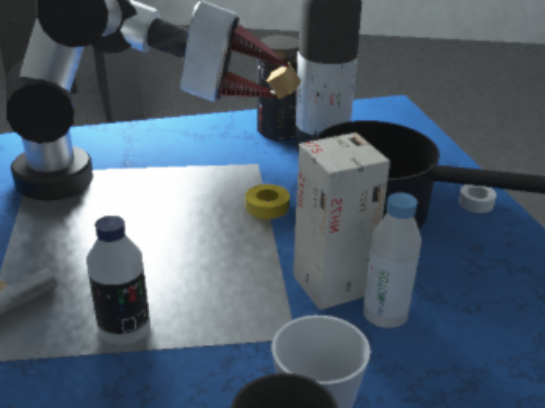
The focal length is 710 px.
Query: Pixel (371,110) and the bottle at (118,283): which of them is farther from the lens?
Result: pixel (371,110)
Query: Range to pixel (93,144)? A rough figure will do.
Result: around 114 cm
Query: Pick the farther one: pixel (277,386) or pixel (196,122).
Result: pixel (196,122)
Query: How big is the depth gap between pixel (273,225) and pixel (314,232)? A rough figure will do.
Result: around 18 cm
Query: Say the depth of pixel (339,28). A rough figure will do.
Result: around 101 cm
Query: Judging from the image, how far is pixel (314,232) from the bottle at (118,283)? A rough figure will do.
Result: around 22 cm
